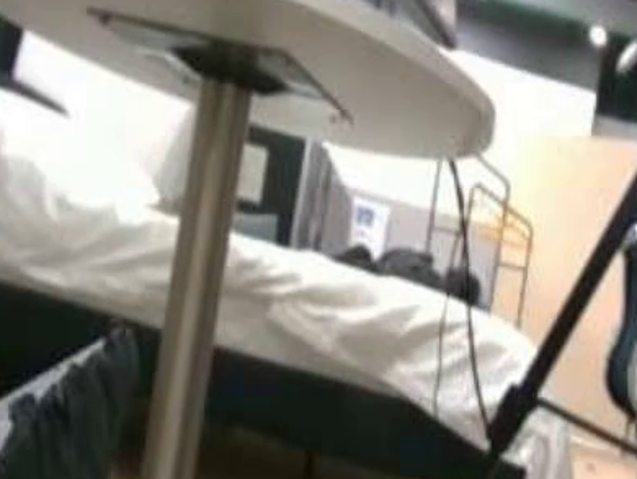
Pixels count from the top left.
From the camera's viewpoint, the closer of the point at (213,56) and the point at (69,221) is the point at (213,56).
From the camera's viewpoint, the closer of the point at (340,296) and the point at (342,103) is the point at (342,103).
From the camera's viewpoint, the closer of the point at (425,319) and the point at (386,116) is the point at (386,116).
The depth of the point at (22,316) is 232cm.
